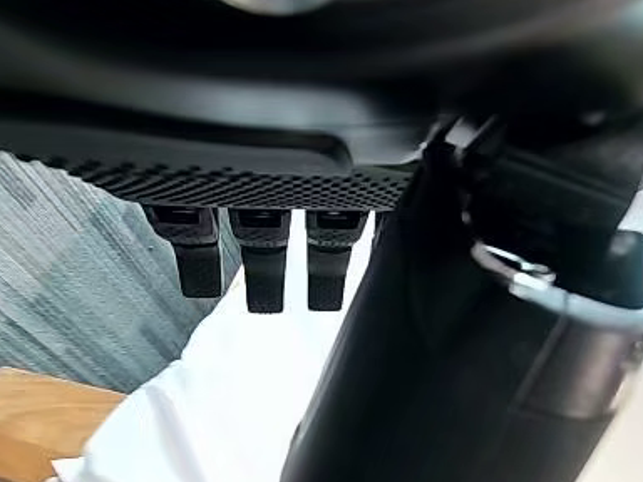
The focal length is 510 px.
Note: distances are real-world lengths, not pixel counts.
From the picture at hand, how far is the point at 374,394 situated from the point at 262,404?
53.3cm

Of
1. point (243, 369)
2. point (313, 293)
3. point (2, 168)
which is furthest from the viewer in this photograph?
point (2, 168)

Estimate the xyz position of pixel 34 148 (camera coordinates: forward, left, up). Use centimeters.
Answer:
(6.7, 3.7, 1.2)

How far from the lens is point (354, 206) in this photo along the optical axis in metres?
0.10

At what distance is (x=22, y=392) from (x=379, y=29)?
851mm

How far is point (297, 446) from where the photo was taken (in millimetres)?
66

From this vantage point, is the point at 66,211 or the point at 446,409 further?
the point at 66,211

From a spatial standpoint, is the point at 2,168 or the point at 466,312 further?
the point at 2,168

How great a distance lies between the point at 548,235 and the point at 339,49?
0.03 meters

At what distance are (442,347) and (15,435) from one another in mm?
802

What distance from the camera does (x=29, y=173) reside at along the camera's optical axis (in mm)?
836

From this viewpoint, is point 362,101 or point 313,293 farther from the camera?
point 313,293

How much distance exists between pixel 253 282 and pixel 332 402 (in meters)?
0.11

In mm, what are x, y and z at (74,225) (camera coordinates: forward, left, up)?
(920, 442, 26)

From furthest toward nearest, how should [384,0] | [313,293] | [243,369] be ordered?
[243,369], [313,293], [384,0]

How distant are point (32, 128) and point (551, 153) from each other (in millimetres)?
60

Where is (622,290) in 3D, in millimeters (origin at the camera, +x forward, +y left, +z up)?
(59, -35, -6)

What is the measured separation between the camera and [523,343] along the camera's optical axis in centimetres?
5.0

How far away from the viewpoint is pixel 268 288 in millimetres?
169

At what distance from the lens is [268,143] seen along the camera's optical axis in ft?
0.21

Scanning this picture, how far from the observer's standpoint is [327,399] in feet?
0.20

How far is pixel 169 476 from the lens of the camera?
0.50 m

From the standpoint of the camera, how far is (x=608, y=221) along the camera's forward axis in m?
0.06
